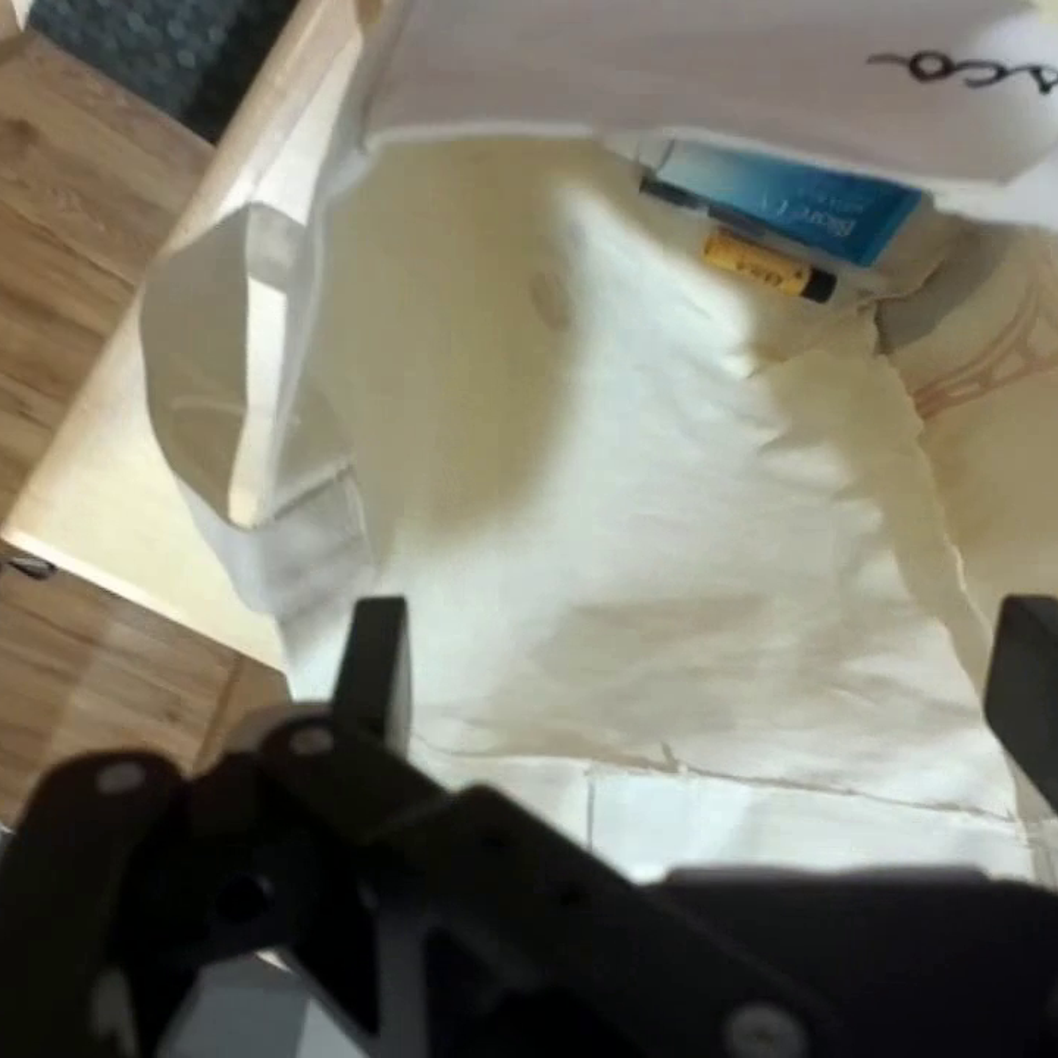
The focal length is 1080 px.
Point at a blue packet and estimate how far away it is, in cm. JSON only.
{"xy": [833, 210], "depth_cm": 50.3}
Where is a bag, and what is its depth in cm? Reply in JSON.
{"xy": [704, 490], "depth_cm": 47.8}
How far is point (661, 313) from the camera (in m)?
0.55
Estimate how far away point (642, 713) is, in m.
0.34
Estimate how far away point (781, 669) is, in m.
0.36
